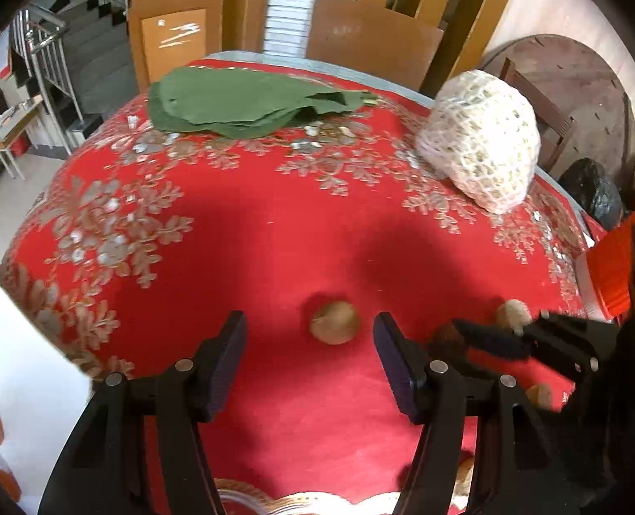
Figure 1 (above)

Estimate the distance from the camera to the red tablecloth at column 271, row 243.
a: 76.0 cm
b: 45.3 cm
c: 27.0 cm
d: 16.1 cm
d
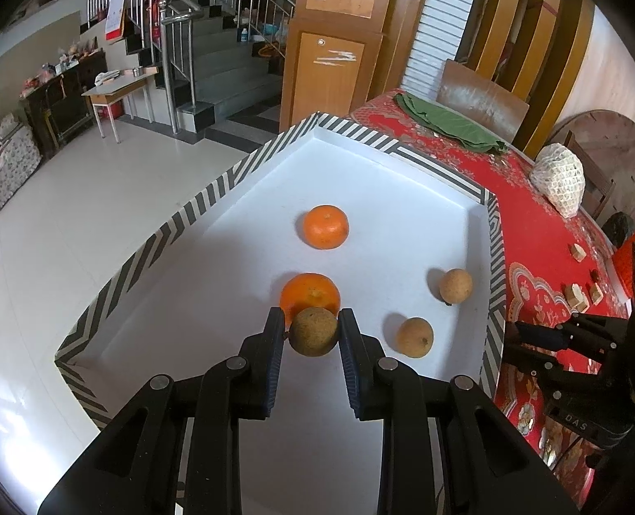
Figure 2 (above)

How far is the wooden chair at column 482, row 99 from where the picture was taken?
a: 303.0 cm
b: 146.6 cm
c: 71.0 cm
c
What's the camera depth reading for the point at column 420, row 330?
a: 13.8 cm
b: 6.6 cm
a
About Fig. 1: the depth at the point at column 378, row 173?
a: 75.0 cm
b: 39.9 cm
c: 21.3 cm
c
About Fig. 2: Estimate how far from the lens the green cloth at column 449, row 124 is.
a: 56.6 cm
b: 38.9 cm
b
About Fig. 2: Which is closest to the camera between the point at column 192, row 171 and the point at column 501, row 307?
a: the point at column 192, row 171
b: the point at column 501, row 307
b
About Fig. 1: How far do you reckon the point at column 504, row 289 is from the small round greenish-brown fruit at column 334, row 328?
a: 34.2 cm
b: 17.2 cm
b
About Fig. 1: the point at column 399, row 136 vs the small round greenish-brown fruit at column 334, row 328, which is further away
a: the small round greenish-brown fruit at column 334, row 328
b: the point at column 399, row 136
b
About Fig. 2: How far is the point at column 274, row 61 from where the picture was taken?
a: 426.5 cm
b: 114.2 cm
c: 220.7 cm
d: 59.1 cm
c
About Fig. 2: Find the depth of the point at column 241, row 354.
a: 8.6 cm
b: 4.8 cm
a
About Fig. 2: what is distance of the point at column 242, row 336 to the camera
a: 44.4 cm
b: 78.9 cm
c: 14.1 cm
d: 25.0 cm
c
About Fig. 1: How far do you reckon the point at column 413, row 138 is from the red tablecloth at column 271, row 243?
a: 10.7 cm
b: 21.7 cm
b
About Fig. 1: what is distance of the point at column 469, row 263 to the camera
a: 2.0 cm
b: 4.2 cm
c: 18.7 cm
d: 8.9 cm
c
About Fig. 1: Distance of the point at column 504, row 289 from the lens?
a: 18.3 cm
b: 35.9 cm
a
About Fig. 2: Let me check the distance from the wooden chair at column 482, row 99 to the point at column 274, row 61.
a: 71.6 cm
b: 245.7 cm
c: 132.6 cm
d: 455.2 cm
b
